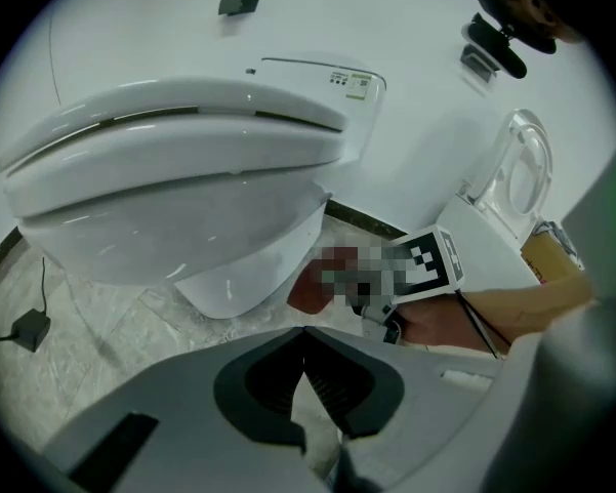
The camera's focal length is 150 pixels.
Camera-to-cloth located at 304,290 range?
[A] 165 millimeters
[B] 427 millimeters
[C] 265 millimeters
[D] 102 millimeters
[C] 265 millimeters
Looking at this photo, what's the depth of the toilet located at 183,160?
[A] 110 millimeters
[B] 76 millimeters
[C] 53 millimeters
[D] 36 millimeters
[C] 53 millimeters
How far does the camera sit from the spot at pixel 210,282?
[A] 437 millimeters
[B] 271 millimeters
[B] 271 millimeters
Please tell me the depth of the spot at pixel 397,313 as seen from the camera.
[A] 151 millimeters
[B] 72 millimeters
[A] 151 millimeters
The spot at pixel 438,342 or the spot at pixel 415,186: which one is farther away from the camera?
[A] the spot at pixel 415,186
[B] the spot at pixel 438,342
[A] the spot at pixel 415,186
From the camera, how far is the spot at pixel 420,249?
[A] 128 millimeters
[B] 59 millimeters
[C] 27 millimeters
[A] 128 millimeters
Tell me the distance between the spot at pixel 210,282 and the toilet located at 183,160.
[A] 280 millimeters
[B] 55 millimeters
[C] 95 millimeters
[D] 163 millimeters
[A] 280 millimeters
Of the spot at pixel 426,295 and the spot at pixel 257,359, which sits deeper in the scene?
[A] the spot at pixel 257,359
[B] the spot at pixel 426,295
[B] the spot at pixel 426,295
